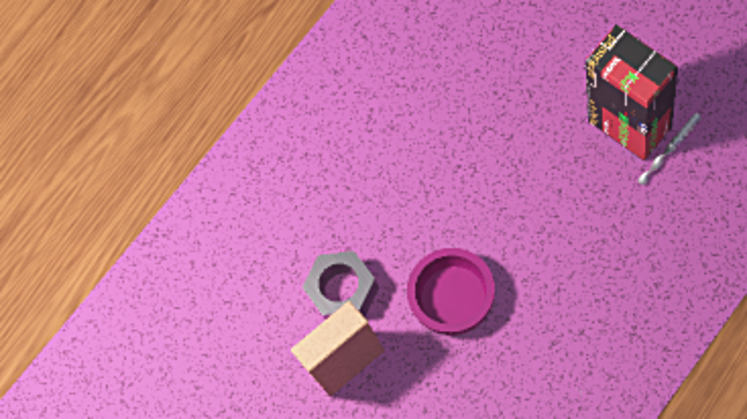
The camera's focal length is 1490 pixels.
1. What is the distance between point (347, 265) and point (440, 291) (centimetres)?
6.0
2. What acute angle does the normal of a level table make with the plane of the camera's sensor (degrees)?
68
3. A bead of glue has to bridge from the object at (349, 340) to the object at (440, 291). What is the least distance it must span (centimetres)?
2.6
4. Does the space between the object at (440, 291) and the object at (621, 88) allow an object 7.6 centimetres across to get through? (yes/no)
Yes
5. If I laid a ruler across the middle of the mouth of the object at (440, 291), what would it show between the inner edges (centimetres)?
4.4
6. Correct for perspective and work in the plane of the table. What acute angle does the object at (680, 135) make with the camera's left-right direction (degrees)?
48
